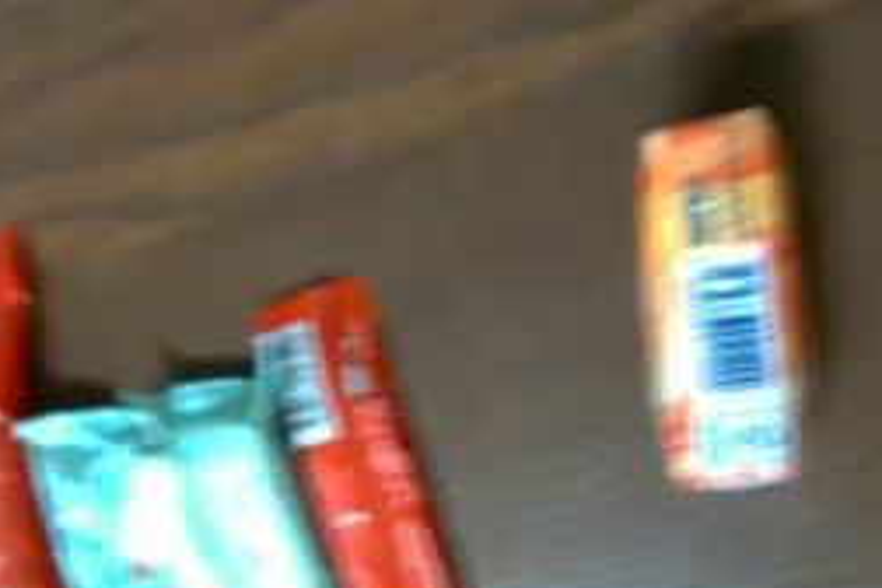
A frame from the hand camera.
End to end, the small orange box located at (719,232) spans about 2.9in.
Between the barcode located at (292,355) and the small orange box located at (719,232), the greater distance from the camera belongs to the barcode.
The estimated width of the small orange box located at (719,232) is 1.3in.
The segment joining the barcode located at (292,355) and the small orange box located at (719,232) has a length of 5.0in.
